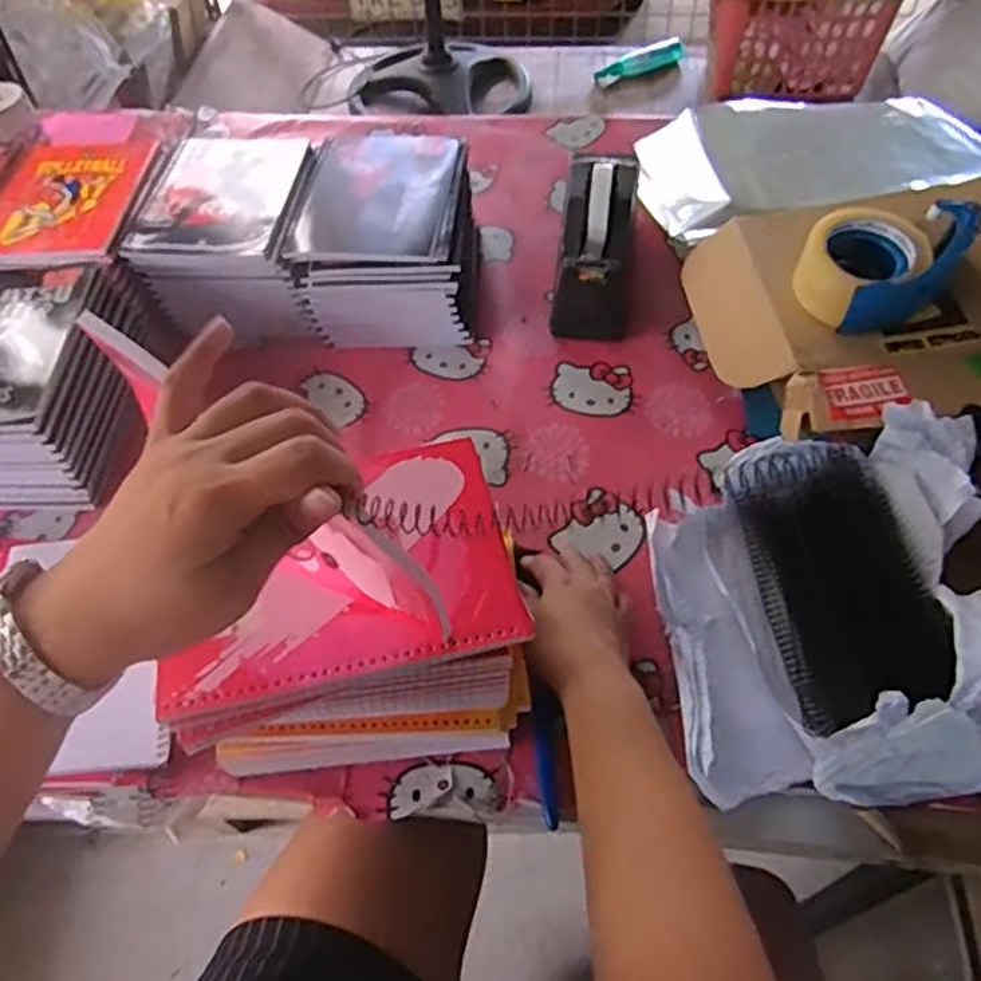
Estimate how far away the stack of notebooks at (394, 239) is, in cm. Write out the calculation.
Opposite edges: (381, 132), (381, 348)
Physical size ≈ 23.1 cm
Size in pixels = 348 - 132 = 216 px
Focal length ≈ 780 px
Depth = focal length × physical size / size in pixels = 780 × 23.1 / 216 = 83.4 cm
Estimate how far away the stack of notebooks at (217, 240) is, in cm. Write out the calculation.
Opposite edges: (241, 139), (241, 342)
Physical size ≈ 22.2 cm
Size in pixels = 342 - 139 = 203 px
Depth = focal length × physical size / size in pixels = 780 × 22.2 / 203 = 85.3 cm
